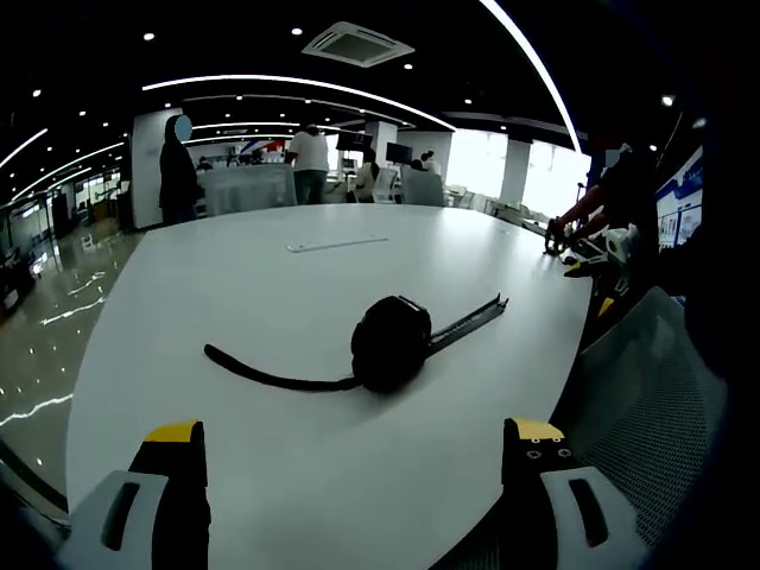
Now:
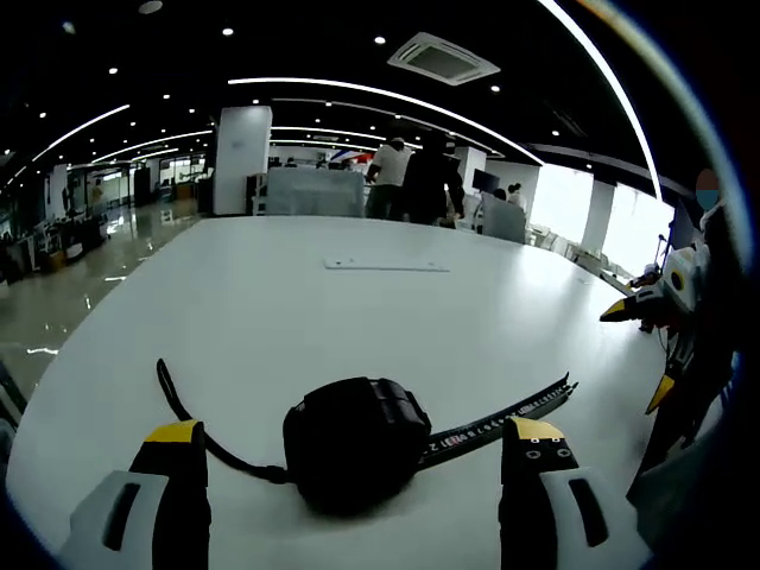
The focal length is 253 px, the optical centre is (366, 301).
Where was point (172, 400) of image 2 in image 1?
[237, 368]
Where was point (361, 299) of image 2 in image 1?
[335, 269]
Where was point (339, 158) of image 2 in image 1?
[249, 150]
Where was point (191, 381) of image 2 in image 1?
[243, 352]
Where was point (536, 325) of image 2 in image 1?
[468, 269]
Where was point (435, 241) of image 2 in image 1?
[371, 216]
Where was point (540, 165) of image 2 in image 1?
[453, 131]
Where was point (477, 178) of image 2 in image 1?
[391, 151]
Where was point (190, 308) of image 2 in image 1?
[200, 303]
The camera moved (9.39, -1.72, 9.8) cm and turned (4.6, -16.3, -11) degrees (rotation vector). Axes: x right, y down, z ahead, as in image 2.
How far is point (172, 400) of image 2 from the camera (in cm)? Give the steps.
Match in image 1: (237, 368)
Lens distortion: too large to triangulate
Depth by eye ≈ 16.5 cm
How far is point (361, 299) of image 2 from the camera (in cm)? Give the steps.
Match in image 1: (335, 269)
Lens distortion: small
Corrected for the turn = (335, 269) rotated by (-4.6, 16.3, 11) degrees = (412, 291)
Disparity in x = 412 − 361 = 51 px
Pixels from centre = 412 − 366 = 46 px
Depth = (focal length × move right − pixels from centre × move ahead) ÷ disparity = (253 × 9.39 − 46 × 9.8) ÷ 51 = (2375.67 − 450.8) ÷ 51 = 1924.87 ÷ 51 = 37.7 cm
